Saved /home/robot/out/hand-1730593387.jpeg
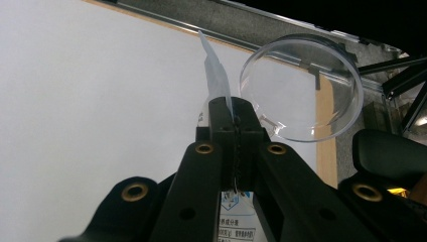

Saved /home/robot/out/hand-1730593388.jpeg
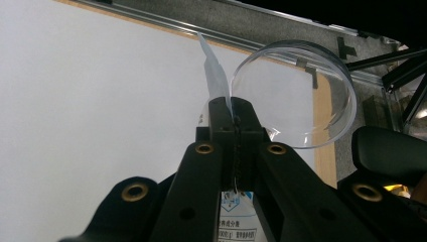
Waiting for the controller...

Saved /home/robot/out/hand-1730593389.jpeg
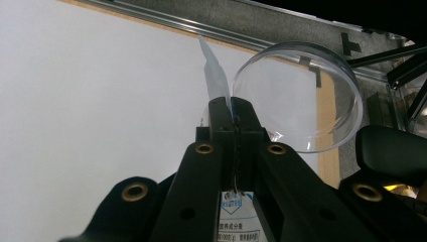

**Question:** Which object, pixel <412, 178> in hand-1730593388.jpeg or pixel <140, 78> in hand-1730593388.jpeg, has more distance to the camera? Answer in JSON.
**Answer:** {"estimate": "pixel <412, 178> in hand-1730593388.jpeg"}

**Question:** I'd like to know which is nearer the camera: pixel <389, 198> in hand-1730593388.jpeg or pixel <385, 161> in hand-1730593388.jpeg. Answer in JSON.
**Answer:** {"estimate": "pixel <389, 198> in hand-1730593388.jpeg"}

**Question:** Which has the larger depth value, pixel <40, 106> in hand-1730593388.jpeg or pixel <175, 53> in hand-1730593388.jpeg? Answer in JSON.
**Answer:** {"estimate": "pixel <175, 53> in hand-1730593388.jpeg"}

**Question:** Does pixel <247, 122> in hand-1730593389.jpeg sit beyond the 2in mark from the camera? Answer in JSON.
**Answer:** {"estimate": true}

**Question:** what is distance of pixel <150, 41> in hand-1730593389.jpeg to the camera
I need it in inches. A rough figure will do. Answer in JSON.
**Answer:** {"estimate_in": 13}

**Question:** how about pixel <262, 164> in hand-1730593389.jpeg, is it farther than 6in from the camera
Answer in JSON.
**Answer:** {"estimate": false}

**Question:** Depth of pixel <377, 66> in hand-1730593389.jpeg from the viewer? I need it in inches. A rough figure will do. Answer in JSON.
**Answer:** {"estimate_in": 53}

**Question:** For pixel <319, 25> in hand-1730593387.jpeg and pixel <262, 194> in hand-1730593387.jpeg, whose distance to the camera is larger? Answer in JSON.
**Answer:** {"estimate": "pixel <319, 25> in hand-1730593387.jpeg"}

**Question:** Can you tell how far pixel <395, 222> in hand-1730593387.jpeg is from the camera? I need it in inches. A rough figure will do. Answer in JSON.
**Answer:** {"estimate_in": 2}

